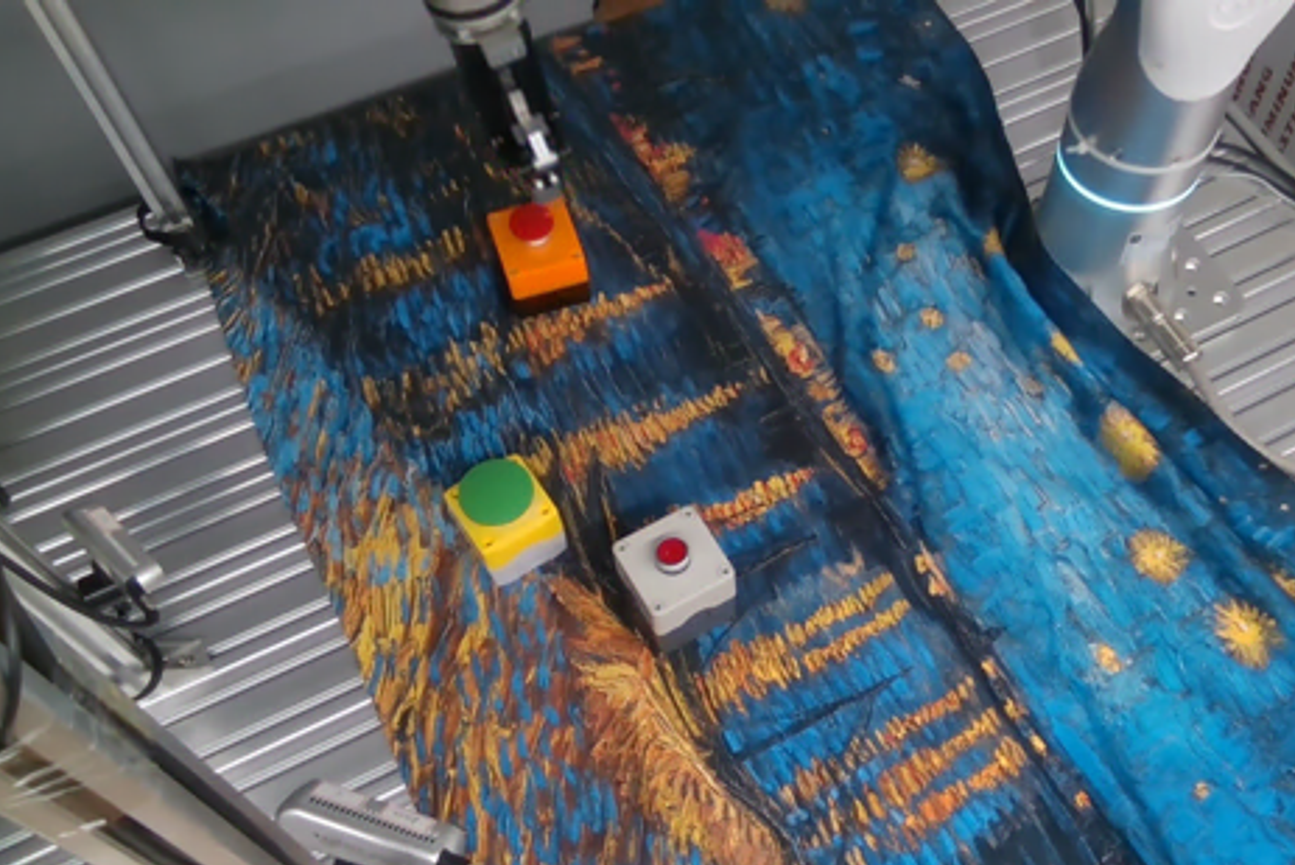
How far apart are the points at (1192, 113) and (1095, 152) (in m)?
0.087
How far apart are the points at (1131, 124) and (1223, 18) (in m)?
0.118
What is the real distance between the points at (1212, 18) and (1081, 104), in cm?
15.3
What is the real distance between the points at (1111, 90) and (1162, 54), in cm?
6.8
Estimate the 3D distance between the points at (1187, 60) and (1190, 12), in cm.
4.9
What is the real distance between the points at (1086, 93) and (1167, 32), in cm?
12.2
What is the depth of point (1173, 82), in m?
0.959
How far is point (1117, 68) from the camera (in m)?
0.980
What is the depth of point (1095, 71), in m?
1.008
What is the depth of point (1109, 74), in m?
0.991
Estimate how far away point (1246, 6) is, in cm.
89.9
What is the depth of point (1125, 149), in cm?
102.8
